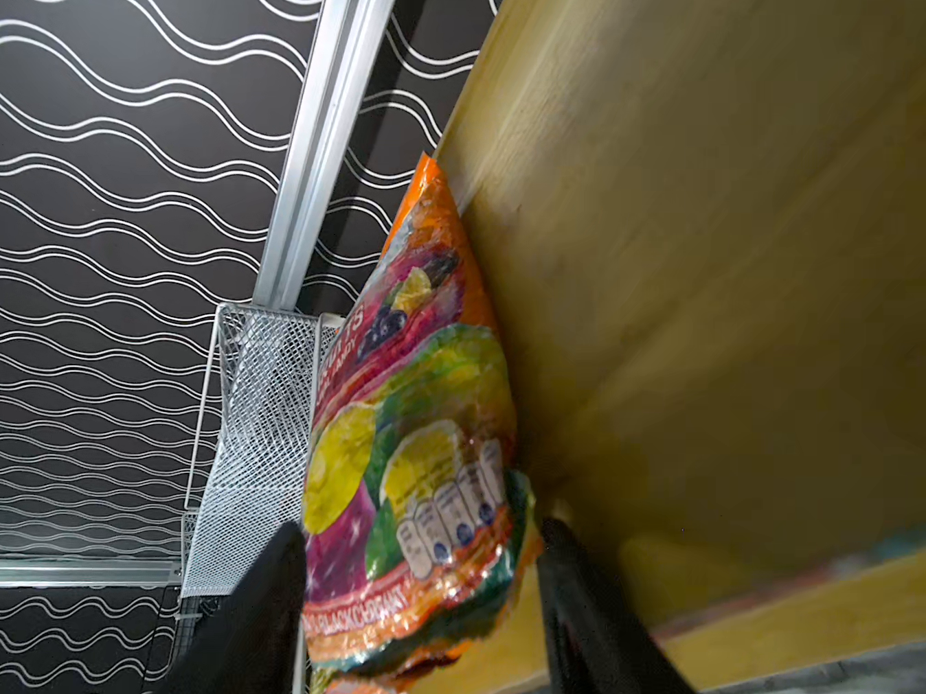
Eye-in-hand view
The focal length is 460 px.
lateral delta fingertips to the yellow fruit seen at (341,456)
Left: 0.023 m.

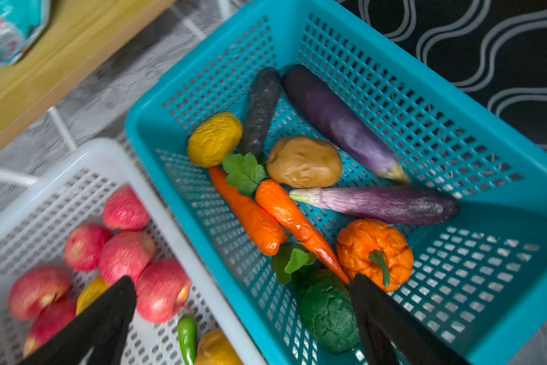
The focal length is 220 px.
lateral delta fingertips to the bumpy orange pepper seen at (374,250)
Right: 0.132 m.

